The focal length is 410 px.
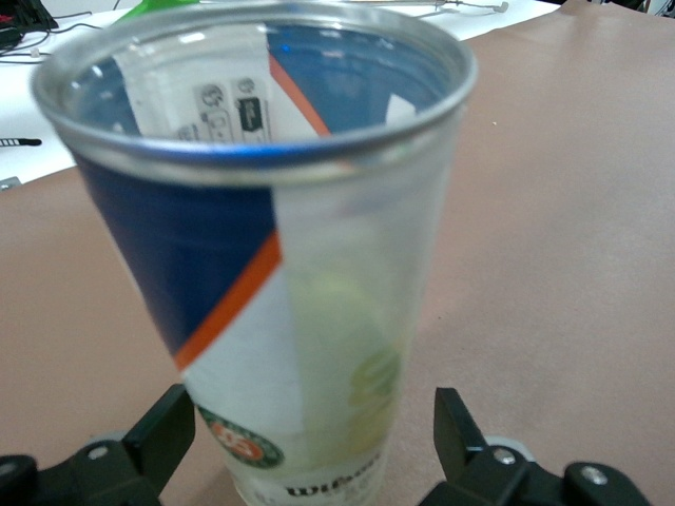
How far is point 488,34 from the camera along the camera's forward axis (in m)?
0.78

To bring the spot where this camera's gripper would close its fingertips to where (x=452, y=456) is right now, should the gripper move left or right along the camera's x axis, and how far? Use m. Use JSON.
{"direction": "right", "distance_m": 0.045}

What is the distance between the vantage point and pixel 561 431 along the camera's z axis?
0.758ft

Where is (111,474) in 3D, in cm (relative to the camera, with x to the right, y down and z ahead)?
(-5.5, 5.2, 9.8)

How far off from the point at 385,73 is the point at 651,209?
39.7 centimetres

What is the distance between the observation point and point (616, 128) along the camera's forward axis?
49.9 centimetres

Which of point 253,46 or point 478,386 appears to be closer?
point 253,46

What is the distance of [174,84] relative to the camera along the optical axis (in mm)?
97

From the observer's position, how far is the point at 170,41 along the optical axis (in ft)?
0.30

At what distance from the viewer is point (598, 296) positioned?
30.4 cm

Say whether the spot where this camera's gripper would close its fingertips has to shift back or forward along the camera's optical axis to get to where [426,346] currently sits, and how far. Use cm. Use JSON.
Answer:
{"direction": "forward", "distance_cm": 10.9}

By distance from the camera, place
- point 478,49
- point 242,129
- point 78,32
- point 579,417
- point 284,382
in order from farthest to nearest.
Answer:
point 78,32 > point 478,49 > point 579,417 > point 242,129 > point 284,382

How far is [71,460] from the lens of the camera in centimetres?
10.5

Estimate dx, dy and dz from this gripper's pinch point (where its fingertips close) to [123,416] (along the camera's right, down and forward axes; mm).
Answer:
(-117, 31, 74)

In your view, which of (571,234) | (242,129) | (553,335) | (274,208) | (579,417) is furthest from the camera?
(571,234)

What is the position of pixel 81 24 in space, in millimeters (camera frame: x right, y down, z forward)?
(-538, -483, 841)

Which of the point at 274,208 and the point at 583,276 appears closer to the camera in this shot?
the point at 274,208

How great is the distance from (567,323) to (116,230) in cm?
29.9

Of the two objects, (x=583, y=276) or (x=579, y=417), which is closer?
(x=579, y=417)

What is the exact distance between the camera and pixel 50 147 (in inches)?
18.02

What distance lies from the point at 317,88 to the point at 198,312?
0.07m

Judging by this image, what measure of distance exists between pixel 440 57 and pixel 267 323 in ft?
0.21

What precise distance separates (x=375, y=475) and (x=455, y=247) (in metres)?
0.21

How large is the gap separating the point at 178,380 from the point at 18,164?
34.2 cm

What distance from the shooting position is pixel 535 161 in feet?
1.45

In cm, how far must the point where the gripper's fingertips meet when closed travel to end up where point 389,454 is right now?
8.3

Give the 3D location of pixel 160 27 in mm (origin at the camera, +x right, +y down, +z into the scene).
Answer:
(-40, -51, 91)
